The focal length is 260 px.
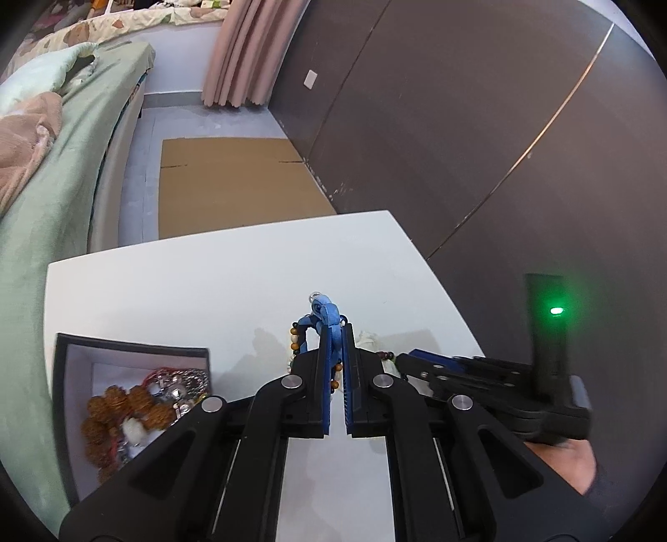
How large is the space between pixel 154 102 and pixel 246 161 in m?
0.852

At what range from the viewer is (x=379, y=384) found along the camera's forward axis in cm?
7.6

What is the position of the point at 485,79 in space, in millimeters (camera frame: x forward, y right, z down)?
(449, 404, -500)

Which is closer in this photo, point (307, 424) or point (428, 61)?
point (307, 424)

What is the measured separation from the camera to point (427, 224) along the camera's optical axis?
72.4 cm

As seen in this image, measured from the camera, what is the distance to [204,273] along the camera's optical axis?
20.9 centimetres

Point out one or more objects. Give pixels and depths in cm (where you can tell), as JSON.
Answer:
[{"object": "braided blue fabric bracelet", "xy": [327, 317]}, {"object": "white tabletop", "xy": [234, 288], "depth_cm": 21.4}, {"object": "dark panelled wall", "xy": [438, 125], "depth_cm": 61.4}, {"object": "jewelry box", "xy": [71, 375]}]

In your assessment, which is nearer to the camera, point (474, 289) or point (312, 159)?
point (474, 289)

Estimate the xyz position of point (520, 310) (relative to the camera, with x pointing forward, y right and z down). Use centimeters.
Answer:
(52.0, 47.6, 10.8)

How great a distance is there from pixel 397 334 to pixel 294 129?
1.295 metres

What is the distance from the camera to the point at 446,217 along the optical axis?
0.666m

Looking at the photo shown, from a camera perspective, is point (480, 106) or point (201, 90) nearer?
point (480, 106)

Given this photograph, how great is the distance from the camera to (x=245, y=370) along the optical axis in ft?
0.587

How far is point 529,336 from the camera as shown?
0.502 meters

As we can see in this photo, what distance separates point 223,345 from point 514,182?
662 mm

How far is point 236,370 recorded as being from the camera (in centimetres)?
17.6

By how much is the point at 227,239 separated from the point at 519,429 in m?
0.285

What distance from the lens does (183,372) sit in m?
0.143
